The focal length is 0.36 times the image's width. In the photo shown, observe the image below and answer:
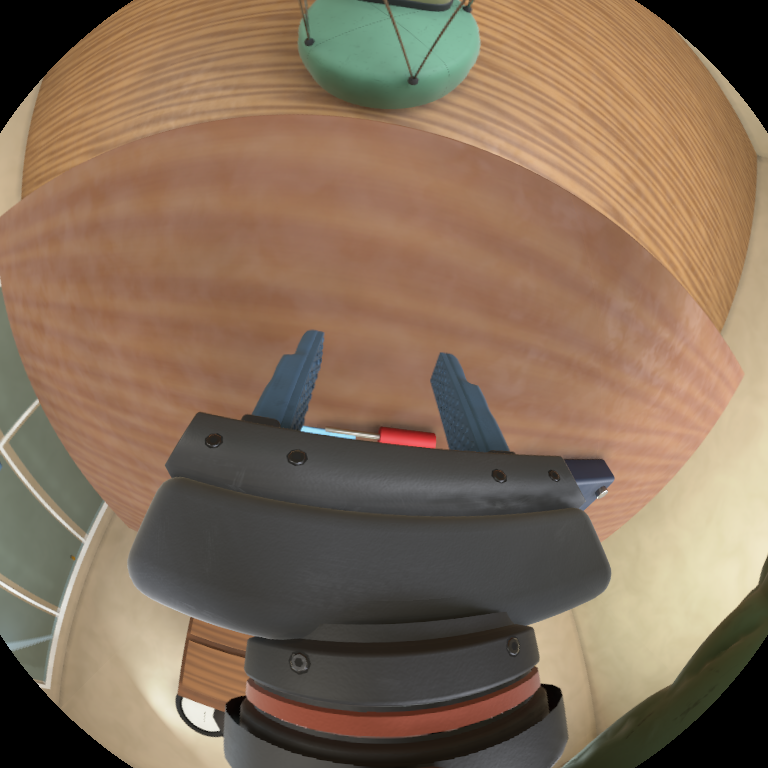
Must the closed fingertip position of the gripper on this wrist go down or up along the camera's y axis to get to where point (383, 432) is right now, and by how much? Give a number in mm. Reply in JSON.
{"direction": "down", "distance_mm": 65}

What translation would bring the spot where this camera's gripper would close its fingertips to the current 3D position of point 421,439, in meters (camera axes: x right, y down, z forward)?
(0.042, 0.073, 0.133)

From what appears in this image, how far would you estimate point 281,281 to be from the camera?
204 millimetres

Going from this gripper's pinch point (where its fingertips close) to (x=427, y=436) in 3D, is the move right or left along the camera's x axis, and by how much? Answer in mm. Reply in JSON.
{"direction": "right", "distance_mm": 48}

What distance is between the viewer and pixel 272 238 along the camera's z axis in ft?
0.60

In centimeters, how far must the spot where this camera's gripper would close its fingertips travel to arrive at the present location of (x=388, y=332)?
8.7

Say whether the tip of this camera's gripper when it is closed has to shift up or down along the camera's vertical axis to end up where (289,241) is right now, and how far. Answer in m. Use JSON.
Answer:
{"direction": "up", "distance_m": 0.095}

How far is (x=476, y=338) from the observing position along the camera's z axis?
0.783 feet

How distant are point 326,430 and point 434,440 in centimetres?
11.4

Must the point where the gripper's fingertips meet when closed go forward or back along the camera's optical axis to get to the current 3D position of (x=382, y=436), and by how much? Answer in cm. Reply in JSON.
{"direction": "forward", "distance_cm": 12.7}

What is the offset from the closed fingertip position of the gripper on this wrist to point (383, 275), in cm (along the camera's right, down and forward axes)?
(0.2, -7.0, 5.3)

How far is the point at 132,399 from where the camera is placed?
26.7cm

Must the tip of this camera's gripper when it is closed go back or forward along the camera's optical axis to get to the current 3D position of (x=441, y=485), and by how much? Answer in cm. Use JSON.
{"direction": "back", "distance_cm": 9.2}

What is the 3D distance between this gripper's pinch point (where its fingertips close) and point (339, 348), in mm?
98

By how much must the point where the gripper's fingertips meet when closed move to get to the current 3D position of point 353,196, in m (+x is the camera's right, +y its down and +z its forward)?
(-0.020, -0.122, 0.017)

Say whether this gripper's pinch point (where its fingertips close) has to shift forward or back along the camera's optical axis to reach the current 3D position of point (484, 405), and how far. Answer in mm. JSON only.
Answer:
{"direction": "back", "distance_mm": 37}

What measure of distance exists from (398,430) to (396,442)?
0.044 feet

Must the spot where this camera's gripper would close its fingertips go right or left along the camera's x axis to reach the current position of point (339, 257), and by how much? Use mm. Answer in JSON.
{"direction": "left", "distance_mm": 32}

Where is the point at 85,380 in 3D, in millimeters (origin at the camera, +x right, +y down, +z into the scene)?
(-456, -5, 244)

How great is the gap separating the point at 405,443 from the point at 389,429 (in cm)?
2.2
